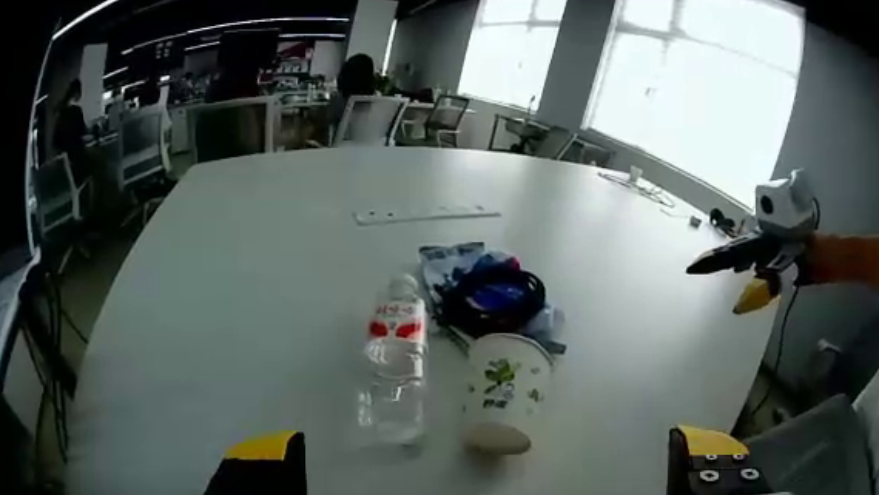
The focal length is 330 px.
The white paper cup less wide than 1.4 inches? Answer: no
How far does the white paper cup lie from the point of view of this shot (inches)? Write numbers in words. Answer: ten inches
